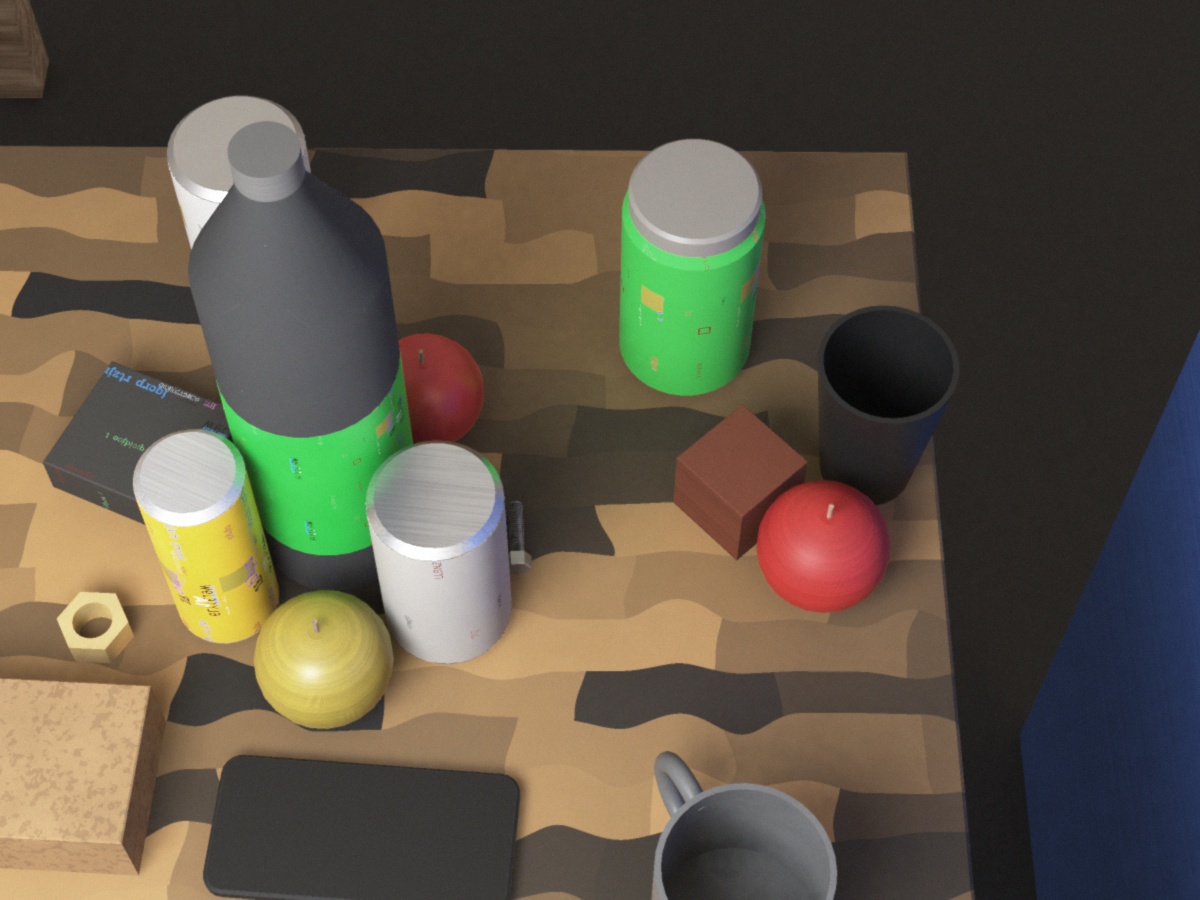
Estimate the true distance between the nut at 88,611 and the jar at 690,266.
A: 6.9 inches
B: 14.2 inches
B
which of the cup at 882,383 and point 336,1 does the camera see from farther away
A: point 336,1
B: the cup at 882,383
A
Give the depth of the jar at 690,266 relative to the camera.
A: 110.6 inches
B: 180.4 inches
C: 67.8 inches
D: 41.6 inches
D
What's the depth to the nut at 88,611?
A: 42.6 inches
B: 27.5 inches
A
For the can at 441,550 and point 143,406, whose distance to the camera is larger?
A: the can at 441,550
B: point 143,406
B
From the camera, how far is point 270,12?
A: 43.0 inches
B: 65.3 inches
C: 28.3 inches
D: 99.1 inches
D
